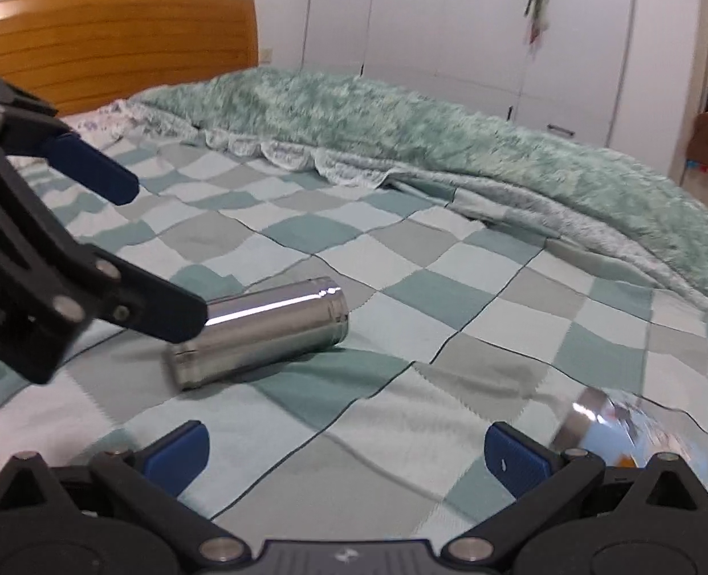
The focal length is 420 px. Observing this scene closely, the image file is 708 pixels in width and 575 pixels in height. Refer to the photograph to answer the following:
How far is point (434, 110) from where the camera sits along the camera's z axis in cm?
88.6

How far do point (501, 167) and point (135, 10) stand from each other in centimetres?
155.9

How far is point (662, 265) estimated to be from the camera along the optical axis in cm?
55.8

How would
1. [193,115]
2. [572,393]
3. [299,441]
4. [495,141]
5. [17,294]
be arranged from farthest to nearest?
[193,115] → [495,141] → [572,393] → [299,441] → [17,294]

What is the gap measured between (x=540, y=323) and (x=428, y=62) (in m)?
1.826

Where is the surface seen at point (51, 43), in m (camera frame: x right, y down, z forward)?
(-1.072, -0.916, 1.043)

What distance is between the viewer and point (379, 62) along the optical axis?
6.562ft

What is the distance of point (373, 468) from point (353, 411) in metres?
0.054

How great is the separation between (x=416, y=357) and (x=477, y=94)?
5.872 feet

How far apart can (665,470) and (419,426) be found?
241mm

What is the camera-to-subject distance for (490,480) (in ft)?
0.851

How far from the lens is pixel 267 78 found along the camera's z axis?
1.160 m

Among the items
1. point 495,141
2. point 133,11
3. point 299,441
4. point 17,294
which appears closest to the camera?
point 17,294

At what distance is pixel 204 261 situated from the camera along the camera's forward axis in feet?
1.599

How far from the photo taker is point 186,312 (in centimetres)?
12.9

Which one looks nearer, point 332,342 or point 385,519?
point 385,519

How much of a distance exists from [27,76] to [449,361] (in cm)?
161.8

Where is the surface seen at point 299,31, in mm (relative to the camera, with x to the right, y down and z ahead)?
(-305, -1493, 2127)

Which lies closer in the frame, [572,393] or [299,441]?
[299,441]

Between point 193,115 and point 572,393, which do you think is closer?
point 572,393

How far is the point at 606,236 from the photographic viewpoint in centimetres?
59.9

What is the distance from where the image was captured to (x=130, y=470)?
73 mm

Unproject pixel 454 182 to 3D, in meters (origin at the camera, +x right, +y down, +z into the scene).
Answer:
(0.180, -0.190, 0.733)
